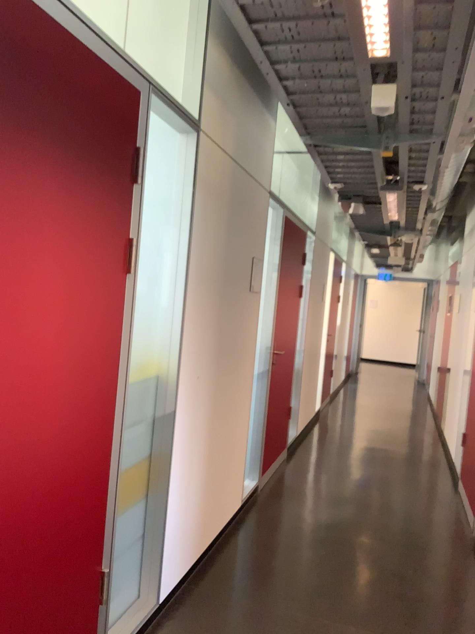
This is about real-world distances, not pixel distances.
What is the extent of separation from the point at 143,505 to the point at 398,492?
258 centimetres

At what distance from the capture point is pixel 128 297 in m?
1.82

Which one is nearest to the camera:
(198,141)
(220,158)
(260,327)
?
(198,141)

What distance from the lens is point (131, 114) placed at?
1.73 metres

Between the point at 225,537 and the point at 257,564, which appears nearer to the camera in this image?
the point at 257,564

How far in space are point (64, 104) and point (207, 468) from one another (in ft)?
6.63

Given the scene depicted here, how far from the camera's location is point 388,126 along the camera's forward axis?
8.05 ft

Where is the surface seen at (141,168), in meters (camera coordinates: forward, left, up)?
(1.79, 0.33, 0.50)

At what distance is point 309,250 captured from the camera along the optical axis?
4906mm

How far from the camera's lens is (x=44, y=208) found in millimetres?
1354

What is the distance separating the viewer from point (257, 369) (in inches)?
142

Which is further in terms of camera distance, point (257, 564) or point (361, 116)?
point (257, 564)

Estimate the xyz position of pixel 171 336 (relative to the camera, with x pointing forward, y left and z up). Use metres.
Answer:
(2.28, 0.29, -0.09)

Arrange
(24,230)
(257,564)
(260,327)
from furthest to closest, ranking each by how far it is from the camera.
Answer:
(260,327)
(257,564)
(24,230)

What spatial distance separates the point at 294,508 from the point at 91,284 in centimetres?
269

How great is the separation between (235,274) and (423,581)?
1961mm

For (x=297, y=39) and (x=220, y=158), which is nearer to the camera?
(x=297, y=39)

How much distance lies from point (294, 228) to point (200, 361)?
2088 mm

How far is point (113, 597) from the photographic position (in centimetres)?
211

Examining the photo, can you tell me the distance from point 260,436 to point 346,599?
1.47 meters

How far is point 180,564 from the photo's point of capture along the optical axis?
8.46 ft

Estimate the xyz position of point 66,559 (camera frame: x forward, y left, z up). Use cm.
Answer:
(161, 52, -74)

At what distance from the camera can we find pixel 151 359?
7.30 feet
